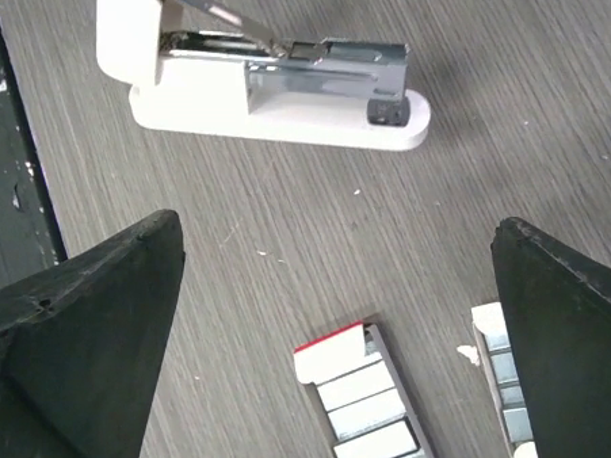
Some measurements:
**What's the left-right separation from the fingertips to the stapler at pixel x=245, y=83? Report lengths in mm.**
Left 30 millimeters

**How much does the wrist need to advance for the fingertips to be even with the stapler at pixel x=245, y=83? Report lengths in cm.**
5.8 centimeters

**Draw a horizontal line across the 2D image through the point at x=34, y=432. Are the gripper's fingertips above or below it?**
Above

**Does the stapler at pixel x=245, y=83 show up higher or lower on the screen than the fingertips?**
Higher

